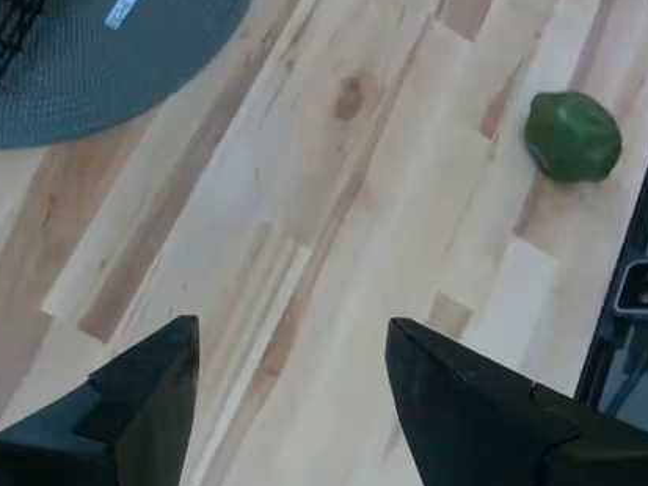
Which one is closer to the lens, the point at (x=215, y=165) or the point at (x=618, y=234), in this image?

The point at (x=215, y=165).

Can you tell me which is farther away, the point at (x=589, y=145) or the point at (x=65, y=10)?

The point at (x=589, y=145).

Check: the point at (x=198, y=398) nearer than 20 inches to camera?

Yes.

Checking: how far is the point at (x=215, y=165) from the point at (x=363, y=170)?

4.0 inches.

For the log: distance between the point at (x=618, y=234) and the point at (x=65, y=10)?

17.1 inches.

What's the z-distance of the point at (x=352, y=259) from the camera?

13.6 inches.

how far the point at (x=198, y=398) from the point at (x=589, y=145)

12.3 inches.

